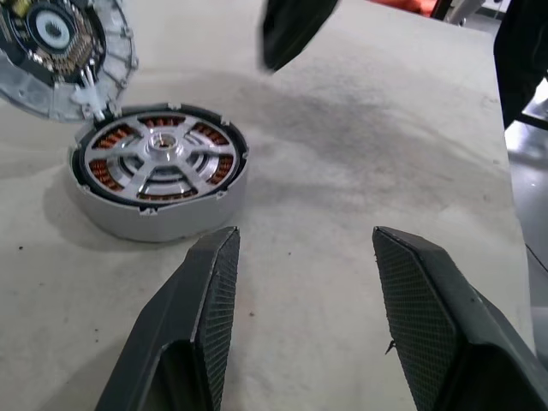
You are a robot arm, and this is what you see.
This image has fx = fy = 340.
[request] depth from camera for the surface at <278, 90>
[A] 19.9 cm [B] 8.6 cm [C] 13.1 cm [D] 30.3 cm
[reply] D
[request] depth from camera for the surface at <297, 299>
[A] 4.4 cm [B] 8.5 cm [C] 30.8 cm [D] 16.2 cm
[reply] D
[request] depth from camera for the surface at <396, 301>
[A] 41.4 cm [B] 24.8 cm [C] 14.9 cm [D] 8.9 cm
[reply] D
[request] depth from camera for the surface at <122, 271>
[A] 7.3 cm [B] 15.6 cm
[reply] B
[request] depth from camera for the surface at <247, 235>
[A] 18.4 cm [B] 10.8 cm
[reply] A
[request] depth from camera for the surface at <32, 286>
[A] 7.9 cm [B] 14.3 cm [C] 4.3 cm
[reply] B
